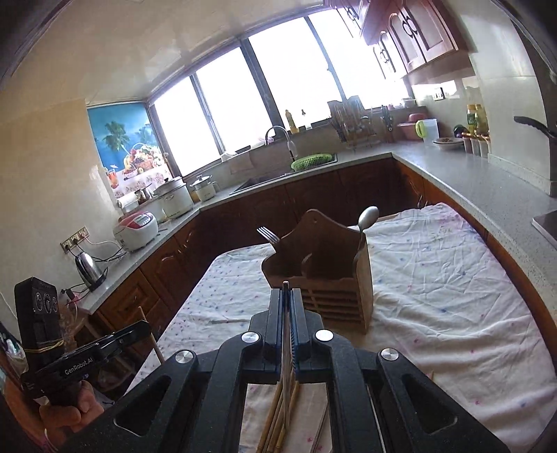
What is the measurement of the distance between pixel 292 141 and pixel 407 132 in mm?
879

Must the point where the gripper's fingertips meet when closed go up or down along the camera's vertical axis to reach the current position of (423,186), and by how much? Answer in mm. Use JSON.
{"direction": "up", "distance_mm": 236}

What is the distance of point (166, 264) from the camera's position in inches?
44.32

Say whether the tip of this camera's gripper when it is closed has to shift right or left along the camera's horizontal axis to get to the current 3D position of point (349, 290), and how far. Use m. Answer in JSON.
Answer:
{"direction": "right", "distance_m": 0.079}

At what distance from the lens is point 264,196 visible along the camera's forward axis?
4.378 ft

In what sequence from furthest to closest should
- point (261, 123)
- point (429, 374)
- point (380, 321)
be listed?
point (261, 123) → point (380, 321) → point (429, 374)

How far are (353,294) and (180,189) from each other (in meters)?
1.553

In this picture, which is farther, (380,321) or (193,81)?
(193,81)

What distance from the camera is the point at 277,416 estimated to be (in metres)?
0.202

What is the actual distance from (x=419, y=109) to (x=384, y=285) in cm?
163.5

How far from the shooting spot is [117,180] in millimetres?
1379

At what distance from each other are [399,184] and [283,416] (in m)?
1.173

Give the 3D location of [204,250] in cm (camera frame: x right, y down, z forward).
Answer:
(-56.5, 8.6, 148.3)

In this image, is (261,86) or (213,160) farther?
(213,160)

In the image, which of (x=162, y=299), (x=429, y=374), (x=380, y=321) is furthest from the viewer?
(x=162, y=299)

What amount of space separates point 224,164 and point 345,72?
1357 millimetres

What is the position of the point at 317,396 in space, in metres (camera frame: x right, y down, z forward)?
(0.044, 0.200, 0.214)

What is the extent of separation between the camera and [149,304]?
95.5 centimetres

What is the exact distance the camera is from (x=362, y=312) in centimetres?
25.5

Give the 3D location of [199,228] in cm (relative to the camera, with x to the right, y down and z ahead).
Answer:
(-60.5, -7.5, 147.1)

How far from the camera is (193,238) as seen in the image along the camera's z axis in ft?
4.555

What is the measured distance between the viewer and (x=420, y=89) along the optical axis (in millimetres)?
1105

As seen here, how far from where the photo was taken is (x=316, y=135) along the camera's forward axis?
4.958 ft

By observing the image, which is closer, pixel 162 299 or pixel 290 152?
pixel 162 299

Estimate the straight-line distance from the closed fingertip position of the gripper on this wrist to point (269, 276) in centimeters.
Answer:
17.3

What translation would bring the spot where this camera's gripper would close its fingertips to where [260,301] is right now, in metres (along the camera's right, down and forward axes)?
(-0.046, 0.093, 0.297)

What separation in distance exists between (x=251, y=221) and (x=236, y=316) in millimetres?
1076
